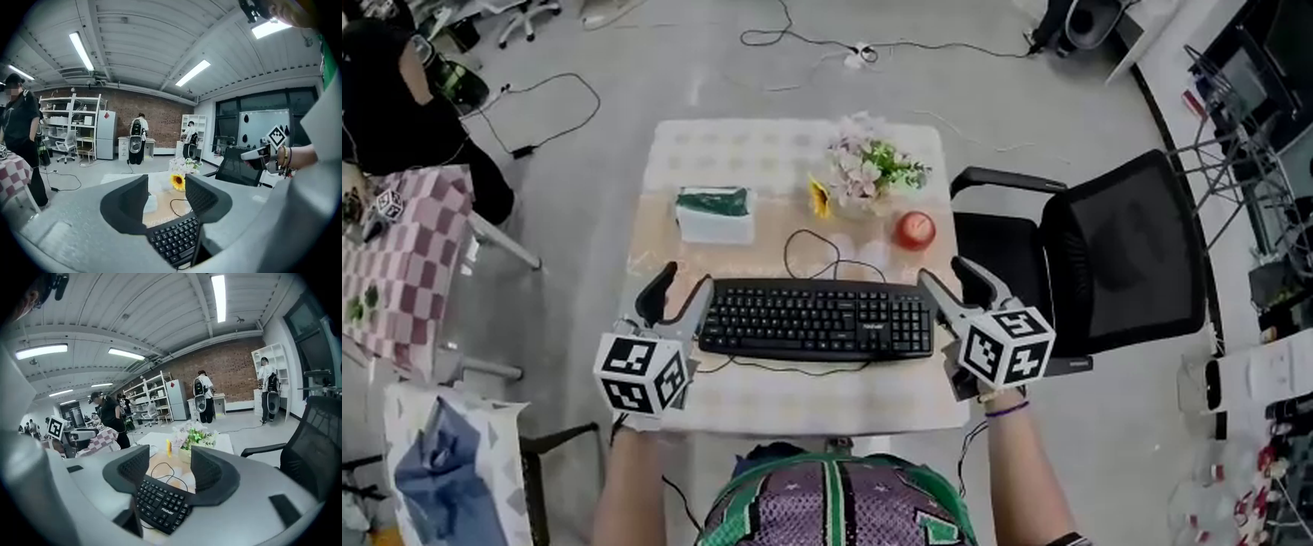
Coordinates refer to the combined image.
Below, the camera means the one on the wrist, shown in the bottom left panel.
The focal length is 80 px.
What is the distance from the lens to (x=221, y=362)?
7.647 ft

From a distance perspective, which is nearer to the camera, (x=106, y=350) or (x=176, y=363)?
(x=106, y=350)

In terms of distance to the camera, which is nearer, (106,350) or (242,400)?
(106,350)

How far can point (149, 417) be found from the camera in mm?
3092

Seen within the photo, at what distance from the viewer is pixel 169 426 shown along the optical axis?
282.4 centimetres

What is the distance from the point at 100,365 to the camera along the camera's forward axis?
96.31 inches

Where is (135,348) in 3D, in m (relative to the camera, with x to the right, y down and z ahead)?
(-1.130, -2.026, 2.263)

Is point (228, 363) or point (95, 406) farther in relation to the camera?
point (95, 406)

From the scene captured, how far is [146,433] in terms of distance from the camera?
267.5cm

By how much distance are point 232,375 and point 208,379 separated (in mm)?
1196

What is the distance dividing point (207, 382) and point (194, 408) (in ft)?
3.363

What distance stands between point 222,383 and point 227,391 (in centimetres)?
30.1

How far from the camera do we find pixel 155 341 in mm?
2254

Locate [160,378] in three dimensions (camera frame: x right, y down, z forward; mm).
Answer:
(-389, -1275, 3474)

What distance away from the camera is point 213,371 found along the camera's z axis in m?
2.563

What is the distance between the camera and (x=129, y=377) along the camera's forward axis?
183.07 inches

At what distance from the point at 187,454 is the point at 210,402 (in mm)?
2081
